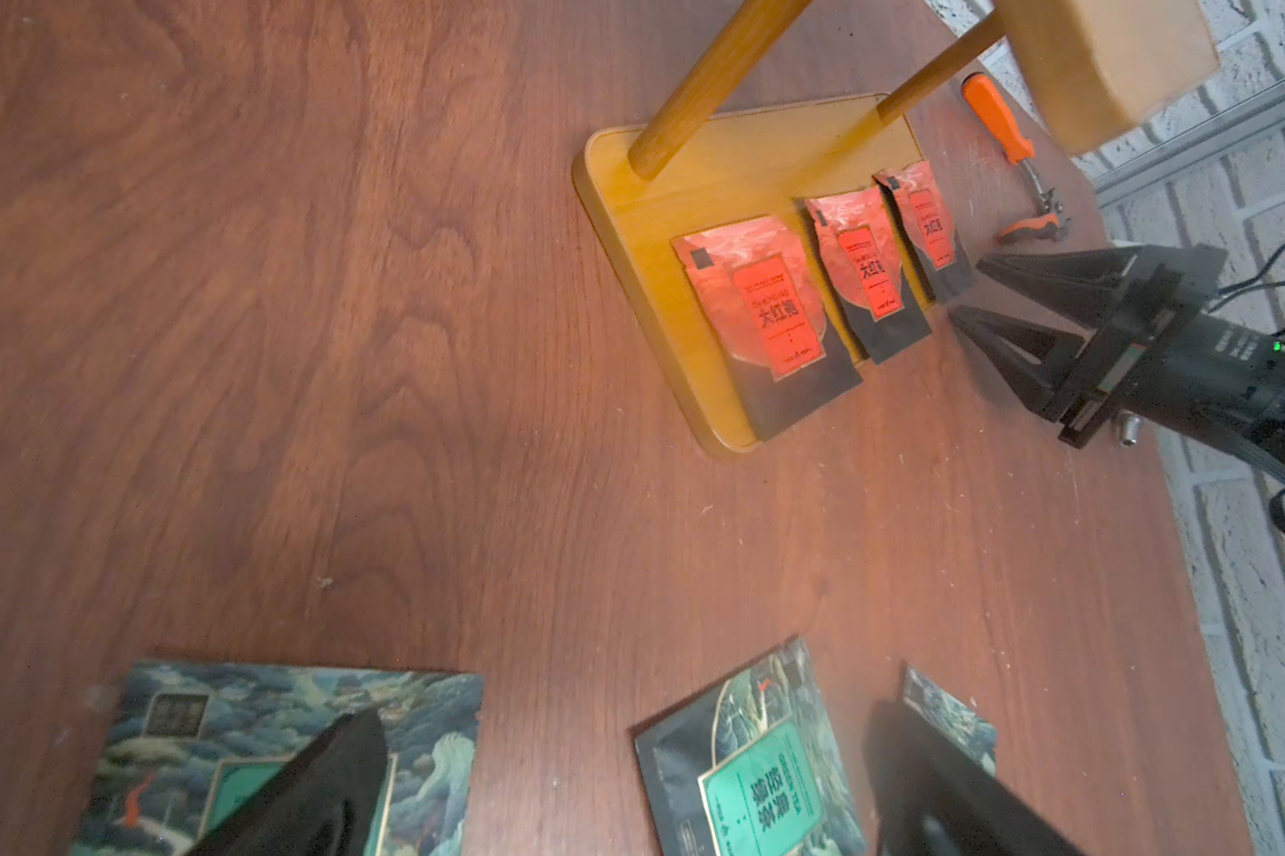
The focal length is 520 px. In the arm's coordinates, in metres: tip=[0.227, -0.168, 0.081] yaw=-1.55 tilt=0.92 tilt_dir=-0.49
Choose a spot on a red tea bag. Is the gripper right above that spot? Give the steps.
Red tea bag: pixel (855, 243)
Where the gripper would land: (495, 676)
Error right in the image ≈ 0.187 m
Error up in the image ≈ 0.199 m
Image right, in the arm's axes = (cos(yaw), sin(yaw)) = (cos(-1.55), sin(-1.55)) = (0.021, -1.000)
Image up, in the arm's axes = (-sin(yaw), cos(yaw)) = (1.000, 0.021)
Move = error right × image right + error up × image up = 0.187 × (0.021, -1.000) + 0.199 × (1.000, 0.021) = (0.203, -0.183) m
Goal = tip + move = (0.227, -0.168) + (0.203, -0.183) = (0.430, -0.351) m
Length of the move = √(0.203² + (-0.183)²) = 0.273 m
Lined up (within 0.02 m)? 0.273 ≥ 0.02, so no
